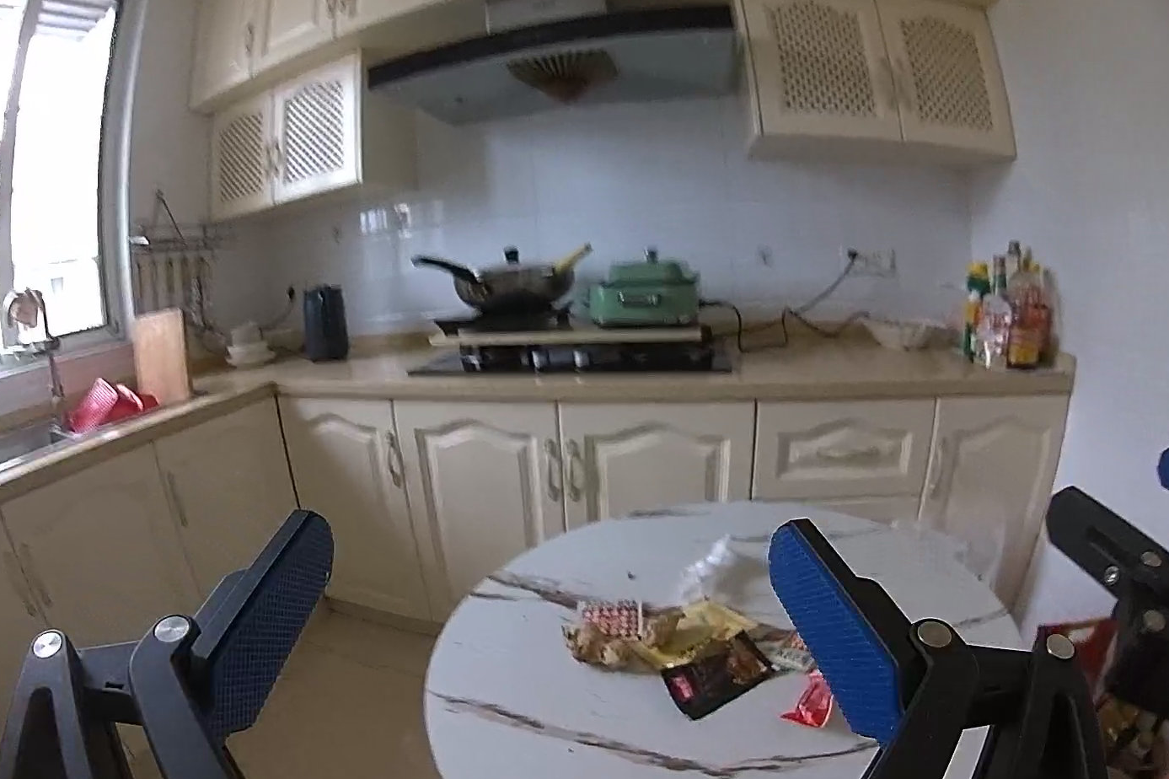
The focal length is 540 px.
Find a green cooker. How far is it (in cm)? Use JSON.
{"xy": [640, 292], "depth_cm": 117.2}
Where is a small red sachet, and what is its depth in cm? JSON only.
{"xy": [809, 701], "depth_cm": 24.4}
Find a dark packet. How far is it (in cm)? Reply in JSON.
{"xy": [716, 680], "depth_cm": 28.1}
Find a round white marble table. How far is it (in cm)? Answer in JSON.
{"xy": [590, 773], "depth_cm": 22.0}
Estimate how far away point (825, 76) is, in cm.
106.9
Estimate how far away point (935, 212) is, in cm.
129.4
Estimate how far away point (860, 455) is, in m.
0.989
